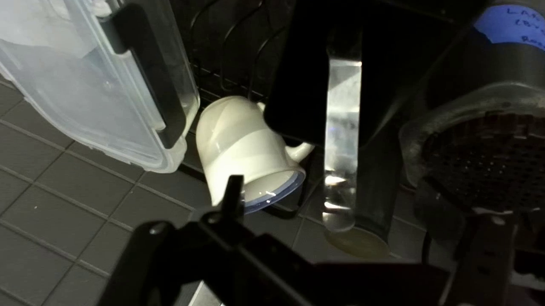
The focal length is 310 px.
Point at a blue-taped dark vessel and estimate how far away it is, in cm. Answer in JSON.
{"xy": [502, 55], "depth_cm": 18.2}
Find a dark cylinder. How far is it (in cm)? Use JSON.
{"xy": [374, 204], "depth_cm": 28.2}
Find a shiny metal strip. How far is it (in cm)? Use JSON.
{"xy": [342, 140], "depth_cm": 15.4}
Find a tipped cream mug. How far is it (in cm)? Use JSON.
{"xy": [239, 140], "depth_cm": 26.6}
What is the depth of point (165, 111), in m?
0.21
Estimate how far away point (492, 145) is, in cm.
15.3
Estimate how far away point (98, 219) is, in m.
0.34
